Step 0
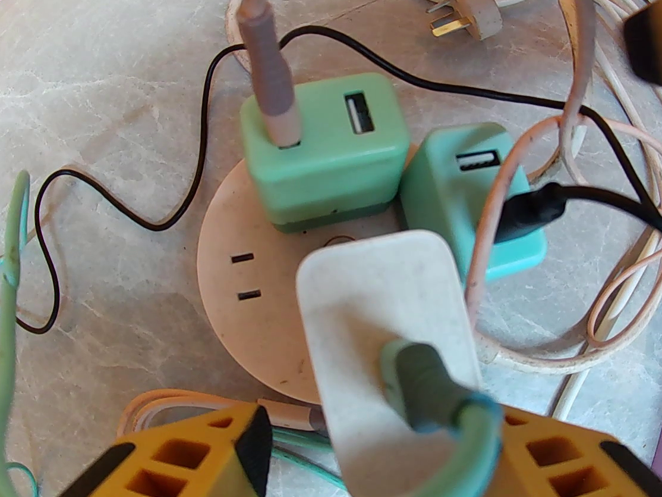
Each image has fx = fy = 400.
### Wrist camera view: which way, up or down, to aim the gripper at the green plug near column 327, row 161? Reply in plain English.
In the wrist camera frame, the gripper points at the green plug near column 327, row 161 by going up.

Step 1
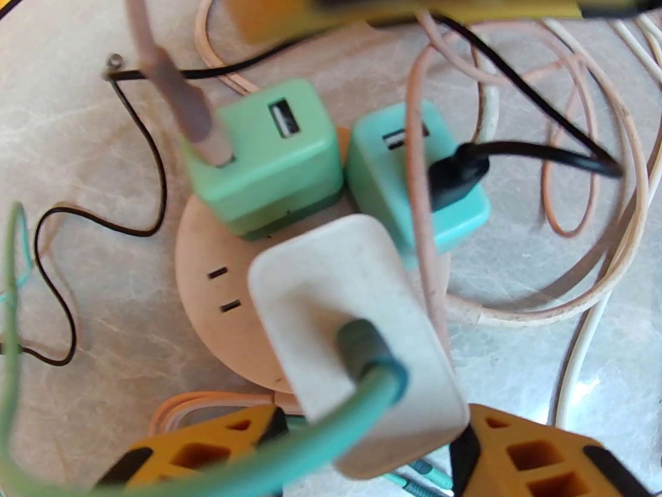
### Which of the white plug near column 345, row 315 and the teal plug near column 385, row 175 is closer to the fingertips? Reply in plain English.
Comparing the teal plug near column 385, row 175 with the white plug near column 345, row 315, the fingertips are nearer to the white plug.

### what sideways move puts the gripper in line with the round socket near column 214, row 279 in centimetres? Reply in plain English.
Seen from the wrist camera, the round socket near column 214, row 279 is offset from the fingertips by 4.4 centimeters left.

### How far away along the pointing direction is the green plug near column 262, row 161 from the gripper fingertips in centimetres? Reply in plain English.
Moving straight along its axis, the tool tip reaches the level of the green plug near column 262, row 161 after 3.1 centimeters.

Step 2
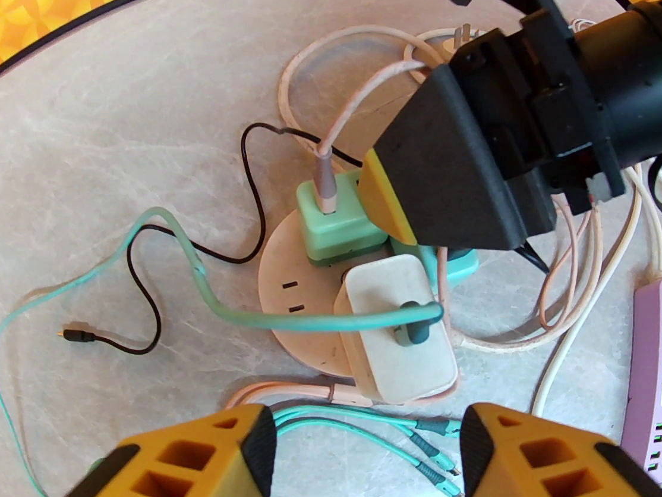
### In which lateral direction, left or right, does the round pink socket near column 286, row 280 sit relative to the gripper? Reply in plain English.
The round pink socket near column 286, row 280 lies to the gripper's left.

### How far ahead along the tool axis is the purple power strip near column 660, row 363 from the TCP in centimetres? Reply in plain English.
Measured along the approach axis, the fingertips are short of the purple power strip near column 660, row 363 by 6.1 centimeters.

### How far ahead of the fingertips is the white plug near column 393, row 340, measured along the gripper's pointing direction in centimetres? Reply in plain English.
The gripper's remaining advance to be level with the white plug near column 393, row 340 is 4.2 centimeters.

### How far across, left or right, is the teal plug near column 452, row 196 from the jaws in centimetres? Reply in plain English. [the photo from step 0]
The left/right gap between the gripper fingers and the teal plug near column 452, row 196 measures 2.9 centimeters right.

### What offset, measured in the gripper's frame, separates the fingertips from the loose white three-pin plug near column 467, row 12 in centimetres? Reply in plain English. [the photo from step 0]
The arm brings its fingertips to the loose white three-pin plug near column 467, row 12 by translating the gripper 6.7 centimeters right, 9.4 centimeters up and 13.9 centimeters forward.

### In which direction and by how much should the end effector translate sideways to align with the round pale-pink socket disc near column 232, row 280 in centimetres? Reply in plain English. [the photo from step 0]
Laterally, the round pale-pink socket disc near column 232, row 280 lies away from the gripper tips by 3.3 centimeters left.

